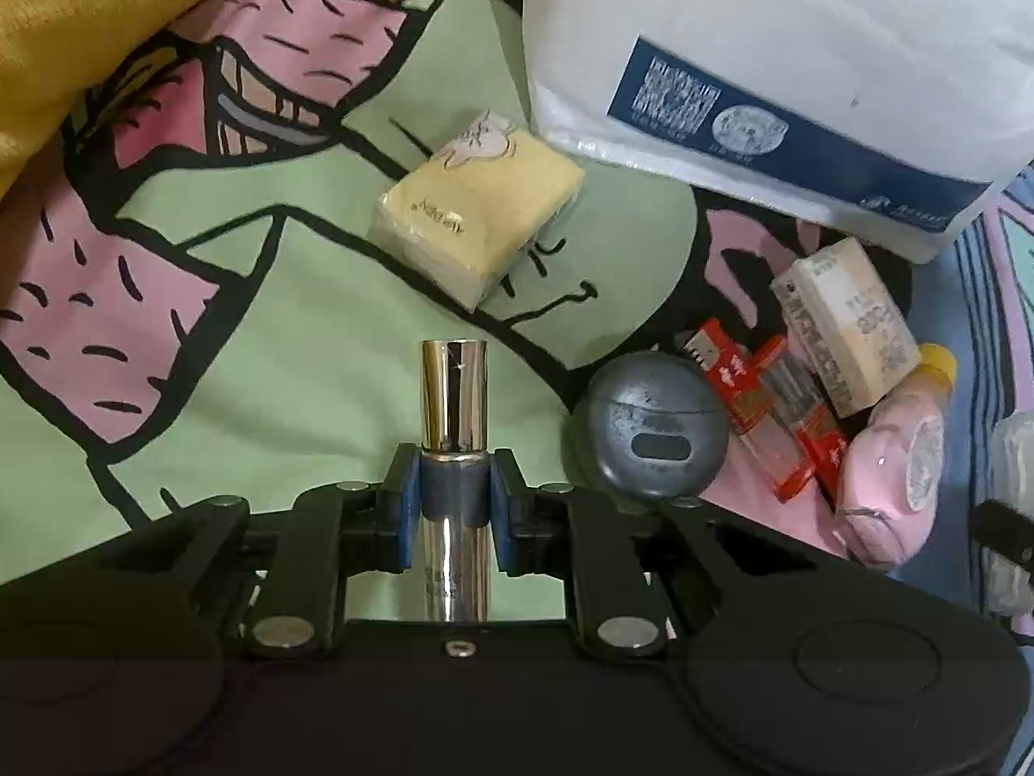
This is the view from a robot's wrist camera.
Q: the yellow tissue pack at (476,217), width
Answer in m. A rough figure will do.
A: around 0.05 m
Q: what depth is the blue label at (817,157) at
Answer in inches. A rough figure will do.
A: around 8 in
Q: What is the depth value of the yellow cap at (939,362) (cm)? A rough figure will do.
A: around 22 cm
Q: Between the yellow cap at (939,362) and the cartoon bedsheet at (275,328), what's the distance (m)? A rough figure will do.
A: around 0.31 m
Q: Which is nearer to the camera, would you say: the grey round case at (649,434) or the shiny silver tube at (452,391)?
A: the shiny silver tube
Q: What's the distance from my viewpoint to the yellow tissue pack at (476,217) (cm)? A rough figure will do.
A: around 21 cm
